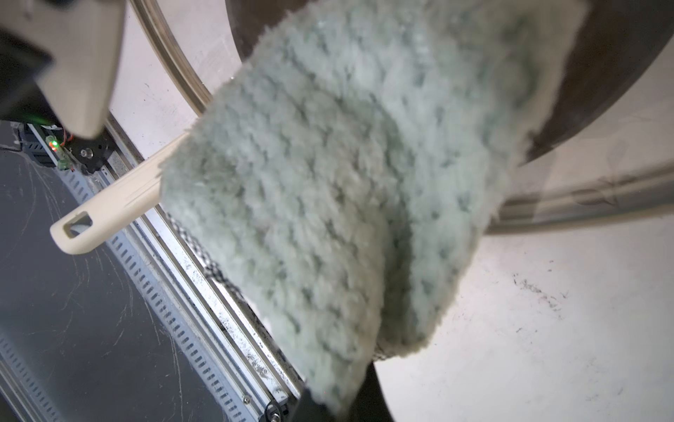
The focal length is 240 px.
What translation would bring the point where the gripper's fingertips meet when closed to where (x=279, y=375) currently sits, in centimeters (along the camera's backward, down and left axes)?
(-23.9, 17.0, 8.4)

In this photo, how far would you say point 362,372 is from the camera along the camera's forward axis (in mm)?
63

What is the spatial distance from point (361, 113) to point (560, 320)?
0.317 meters

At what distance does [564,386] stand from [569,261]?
0.430 ft

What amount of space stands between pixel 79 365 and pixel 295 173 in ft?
2.074

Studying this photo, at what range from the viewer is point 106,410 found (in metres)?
0.420

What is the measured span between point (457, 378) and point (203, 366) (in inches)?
14.00

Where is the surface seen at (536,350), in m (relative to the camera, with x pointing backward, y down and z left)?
(-0.252, 0.141, -0.213)

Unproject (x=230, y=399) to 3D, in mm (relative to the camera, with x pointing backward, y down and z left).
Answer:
(-359, 270, 164)

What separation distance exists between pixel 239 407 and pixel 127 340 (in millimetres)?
210

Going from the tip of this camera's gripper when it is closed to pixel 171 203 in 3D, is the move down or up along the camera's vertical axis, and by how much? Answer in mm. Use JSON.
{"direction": "up", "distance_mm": 52}

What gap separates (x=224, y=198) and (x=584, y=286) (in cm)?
33.3

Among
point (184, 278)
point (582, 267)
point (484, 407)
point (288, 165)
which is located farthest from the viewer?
point (184, 278)

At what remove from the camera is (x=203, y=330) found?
1.123 feet

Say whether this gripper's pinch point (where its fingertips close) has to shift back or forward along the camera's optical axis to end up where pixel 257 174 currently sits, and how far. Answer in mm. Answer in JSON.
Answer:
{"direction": "back", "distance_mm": 33}

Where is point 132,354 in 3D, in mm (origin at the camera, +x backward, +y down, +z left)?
(-385, 222, 337)

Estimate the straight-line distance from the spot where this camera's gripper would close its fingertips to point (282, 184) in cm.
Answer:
6.8

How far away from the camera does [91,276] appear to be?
1.239ft

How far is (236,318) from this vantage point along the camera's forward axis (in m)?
0.328

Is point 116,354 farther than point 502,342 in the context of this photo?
Yes

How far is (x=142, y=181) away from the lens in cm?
20.3

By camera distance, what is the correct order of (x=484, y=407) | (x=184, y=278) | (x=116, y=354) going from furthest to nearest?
(x=116, y=354), (x=184, y=278), (x=484, y=407)

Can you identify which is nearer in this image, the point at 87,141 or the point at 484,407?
the point at 484,407

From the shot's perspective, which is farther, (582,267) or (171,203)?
(582,267)

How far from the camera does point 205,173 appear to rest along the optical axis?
0.208 ft

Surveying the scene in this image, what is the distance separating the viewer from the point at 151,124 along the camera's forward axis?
323mm

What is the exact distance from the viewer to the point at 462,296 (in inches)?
10.25
